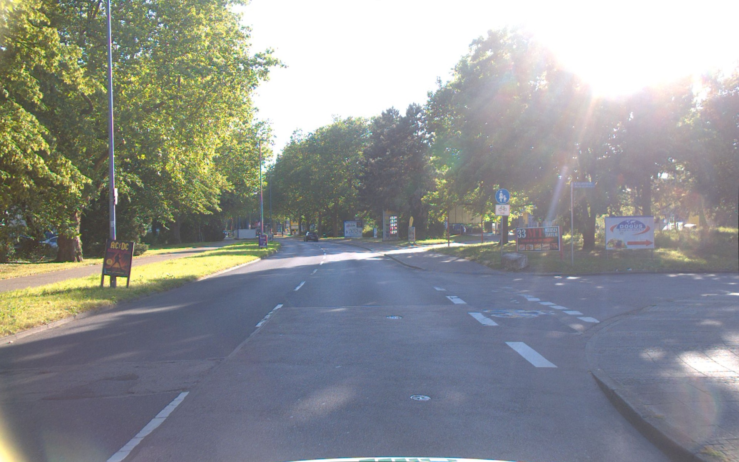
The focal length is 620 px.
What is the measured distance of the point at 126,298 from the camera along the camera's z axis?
1472 cm

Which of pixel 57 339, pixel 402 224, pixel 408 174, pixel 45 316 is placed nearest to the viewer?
pixel 57 339

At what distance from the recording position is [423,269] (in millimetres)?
25277

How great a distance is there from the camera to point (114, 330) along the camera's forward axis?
34.5 ft

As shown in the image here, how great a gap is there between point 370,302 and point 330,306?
95cm

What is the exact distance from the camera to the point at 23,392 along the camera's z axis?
624 cm

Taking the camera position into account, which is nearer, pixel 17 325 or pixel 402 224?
pixel 17 325

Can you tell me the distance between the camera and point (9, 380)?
7.02 m

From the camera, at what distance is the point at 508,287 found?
55.0 feet

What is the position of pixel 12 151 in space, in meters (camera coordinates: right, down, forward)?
(-9.90, -1.96, 16.94)

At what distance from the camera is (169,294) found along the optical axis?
16754mm

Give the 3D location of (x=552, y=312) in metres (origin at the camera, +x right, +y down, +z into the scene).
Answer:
(3.28, 1.51, 11.52)

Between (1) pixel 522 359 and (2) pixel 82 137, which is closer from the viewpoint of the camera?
(1) pixel 522 359

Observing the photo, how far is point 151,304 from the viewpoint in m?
14.3

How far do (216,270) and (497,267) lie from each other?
11.2 meters

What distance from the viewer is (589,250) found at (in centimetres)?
3017

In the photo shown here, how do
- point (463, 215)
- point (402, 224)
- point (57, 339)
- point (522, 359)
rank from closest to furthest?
point (522, 359) → point (57, 339) → point (463, 215) → point (402, 224)

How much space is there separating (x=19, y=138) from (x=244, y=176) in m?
49.8

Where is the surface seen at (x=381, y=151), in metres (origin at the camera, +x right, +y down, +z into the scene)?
(0.77, -9.35, 79.94)

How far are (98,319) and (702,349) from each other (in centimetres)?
1035

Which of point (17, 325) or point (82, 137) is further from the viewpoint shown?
point (82, 137)

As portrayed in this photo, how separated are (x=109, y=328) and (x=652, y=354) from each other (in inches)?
337

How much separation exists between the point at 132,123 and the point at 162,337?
20709 mm
